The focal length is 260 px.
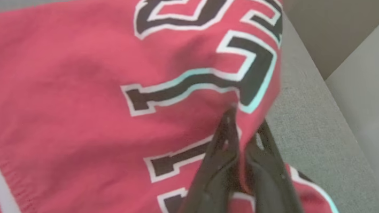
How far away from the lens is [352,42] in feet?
1.598

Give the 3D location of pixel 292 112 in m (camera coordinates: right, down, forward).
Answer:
(0.089, 0.005, 0.218)

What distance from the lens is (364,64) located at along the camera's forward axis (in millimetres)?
505

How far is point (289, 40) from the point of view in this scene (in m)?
0.281

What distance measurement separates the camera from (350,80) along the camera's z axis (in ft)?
1.770

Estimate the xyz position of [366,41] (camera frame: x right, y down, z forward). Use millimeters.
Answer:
(366, -135, 487)

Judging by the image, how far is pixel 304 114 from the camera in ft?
0.717

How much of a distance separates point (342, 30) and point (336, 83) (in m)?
0.168

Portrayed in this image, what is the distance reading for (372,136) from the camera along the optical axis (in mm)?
501

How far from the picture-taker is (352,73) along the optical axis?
0.533 m

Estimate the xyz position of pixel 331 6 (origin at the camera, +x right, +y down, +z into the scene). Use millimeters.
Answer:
(225, -162, 383)

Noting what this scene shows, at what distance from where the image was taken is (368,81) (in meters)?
0.501

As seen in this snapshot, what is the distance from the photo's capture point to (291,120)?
0.698 ft
